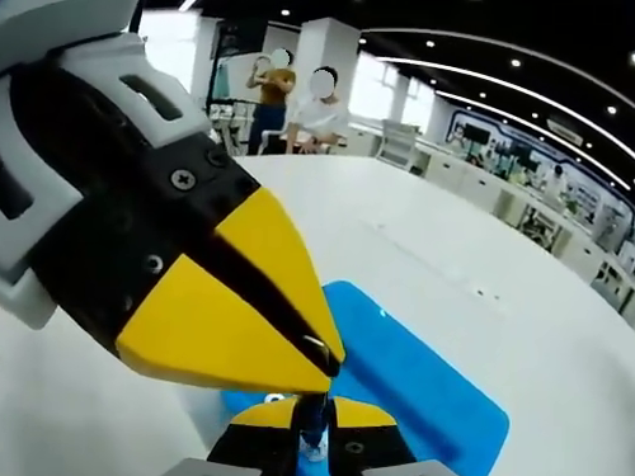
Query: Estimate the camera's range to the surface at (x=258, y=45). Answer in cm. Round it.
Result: 134 cm
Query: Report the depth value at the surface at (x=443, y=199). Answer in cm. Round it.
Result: 74 cm
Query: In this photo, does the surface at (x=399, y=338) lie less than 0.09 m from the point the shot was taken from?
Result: no
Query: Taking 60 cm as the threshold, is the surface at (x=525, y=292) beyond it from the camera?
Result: no
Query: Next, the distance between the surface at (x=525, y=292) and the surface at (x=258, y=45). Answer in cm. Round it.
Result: 179 cm
